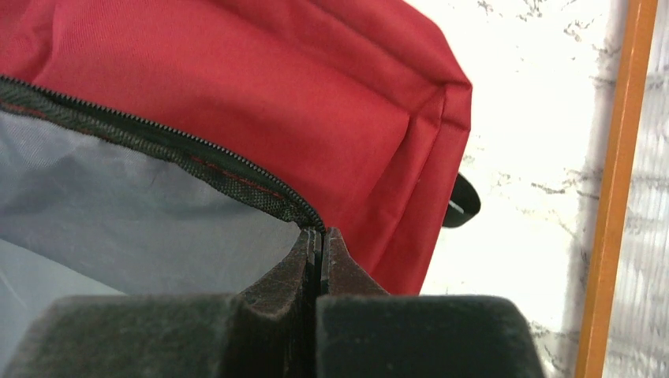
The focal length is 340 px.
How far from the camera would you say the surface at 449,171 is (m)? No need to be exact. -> 0.22 metres
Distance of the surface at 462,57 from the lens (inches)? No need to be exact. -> 11 inches
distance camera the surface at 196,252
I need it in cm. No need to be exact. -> 21 centimetres
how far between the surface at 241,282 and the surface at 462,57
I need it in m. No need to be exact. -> 0.24 metres
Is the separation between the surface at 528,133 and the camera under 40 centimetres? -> yes
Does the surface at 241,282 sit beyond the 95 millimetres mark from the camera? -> yes
